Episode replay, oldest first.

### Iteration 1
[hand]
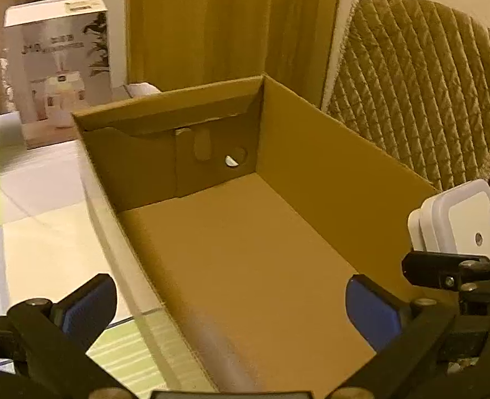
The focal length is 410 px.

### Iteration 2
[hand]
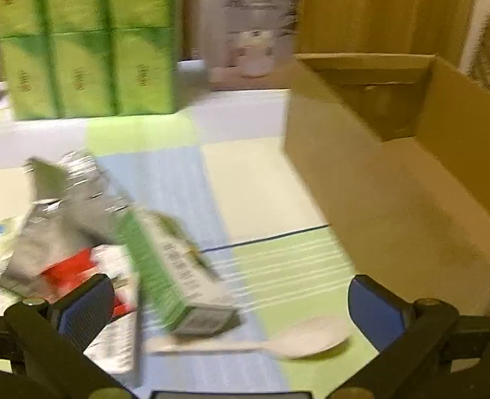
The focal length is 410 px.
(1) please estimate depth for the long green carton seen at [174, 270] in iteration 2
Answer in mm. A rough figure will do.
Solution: about 292 mm
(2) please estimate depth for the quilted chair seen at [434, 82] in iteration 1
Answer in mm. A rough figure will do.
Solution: about 676 mm
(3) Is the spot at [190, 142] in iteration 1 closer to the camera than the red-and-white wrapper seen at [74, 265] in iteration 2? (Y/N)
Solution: N
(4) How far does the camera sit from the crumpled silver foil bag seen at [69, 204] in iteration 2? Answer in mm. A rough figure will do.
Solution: about 334 mm
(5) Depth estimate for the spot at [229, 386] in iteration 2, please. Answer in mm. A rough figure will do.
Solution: about 277 mm
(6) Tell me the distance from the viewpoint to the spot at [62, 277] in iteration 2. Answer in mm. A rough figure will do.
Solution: about 284 mm
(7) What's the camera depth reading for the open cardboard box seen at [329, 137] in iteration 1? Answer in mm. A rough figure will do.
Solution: about 374 mm
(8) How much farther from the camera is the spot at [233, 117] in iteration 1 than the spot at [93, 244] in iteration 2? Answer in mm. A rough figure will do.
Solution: 82 mm
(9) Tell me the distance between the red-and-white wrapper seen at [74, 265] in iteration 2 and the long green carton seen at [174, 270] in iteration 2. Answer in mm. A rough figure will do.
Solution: about 77 mm
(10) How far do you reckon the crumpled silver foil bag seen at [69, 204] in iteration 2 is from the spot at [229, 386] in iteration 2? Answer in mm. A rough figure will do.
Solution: about 199 mm
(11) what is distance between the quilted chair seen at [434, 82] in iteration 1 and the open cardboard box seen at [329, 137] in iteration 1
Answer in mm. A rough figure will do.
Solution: about 433 mm
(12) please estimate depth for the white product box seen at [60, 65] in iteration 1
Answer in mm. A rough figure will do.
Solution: about 471 mm
